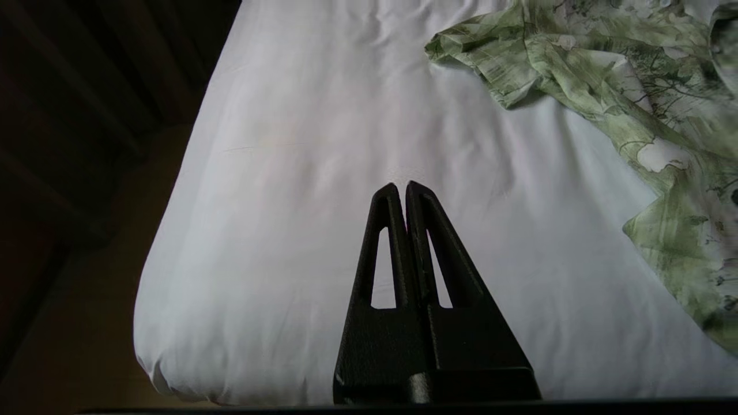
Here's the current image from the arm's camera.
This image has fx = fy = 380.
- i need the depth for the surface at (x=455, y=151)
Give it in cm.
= 37
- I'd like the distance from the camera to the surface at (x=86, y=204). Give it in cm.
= 100
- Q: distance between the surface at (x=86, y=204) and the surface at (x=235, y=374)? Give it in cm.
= 100
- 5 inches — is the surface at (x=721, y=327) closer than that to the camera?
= no
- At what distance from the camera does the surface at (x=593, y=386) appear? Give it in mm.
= 268
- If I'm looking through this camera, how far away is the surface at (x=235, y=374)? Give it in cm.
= 26
